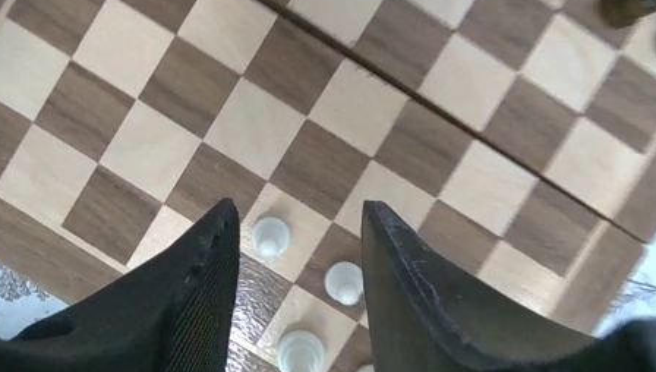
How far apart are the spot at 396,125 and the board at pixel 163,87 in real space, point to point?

Close to 0.09 m.

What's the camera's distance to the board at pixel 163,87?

The camera is 0.25 m from the board at pixel 163,87.

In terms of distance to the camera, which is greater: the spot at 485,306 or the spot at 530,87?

the spot at 530,87

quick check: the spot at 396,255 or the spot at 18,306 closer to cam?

Looks like the spot at 396,255.

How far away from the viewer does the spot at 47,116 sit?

It's about 0.25 m away.

